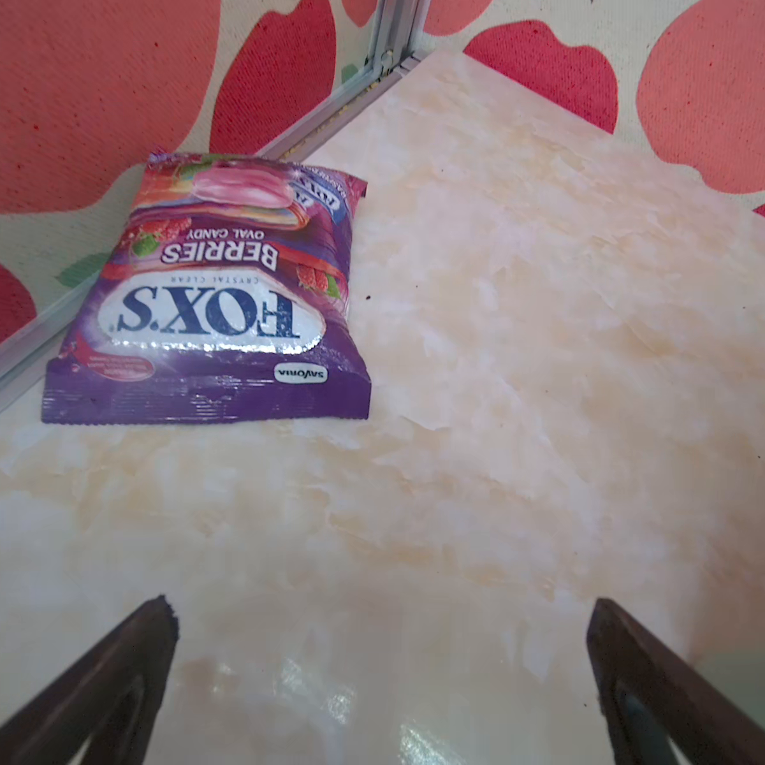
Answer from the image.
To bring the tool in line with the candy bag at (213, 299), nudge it left.
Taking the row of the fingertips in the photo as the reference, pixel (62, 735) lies below it.
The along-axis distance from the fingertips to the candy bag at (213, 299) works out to 11.6 cm.
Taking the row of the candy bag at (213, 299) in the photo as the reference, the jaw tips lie below it.
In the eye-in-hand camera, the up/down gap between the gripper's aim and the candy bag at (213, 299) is 3.2 cm up.
